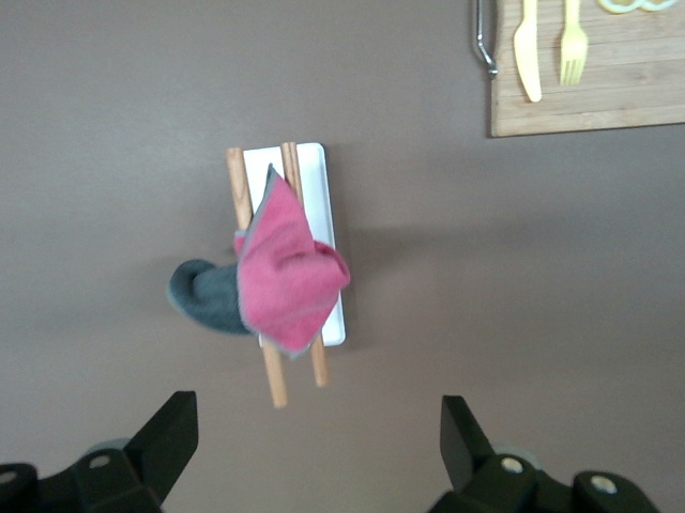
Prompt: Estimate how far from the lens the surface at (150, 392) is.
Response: 530 millimeters.

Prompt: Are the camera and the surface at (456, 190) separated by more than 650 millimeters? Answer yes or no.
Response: No.

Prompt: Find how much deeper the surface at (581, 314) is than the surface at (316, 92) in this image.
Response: 74 millimeters.

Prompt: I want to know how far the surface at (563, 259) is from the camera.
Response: 500 millimeters.

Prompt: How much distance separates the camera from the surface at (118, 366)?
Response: 519 millimeters.

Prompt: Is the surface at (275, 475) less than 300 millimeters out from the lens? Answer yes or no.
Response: No.

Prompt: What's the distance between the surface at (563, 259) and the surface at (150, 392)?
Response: 544 millimeters.

